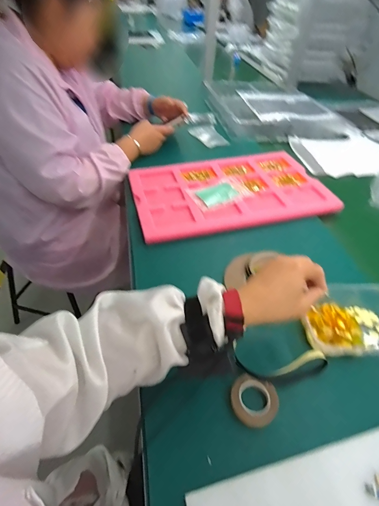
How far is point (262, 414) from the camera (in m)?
0.388
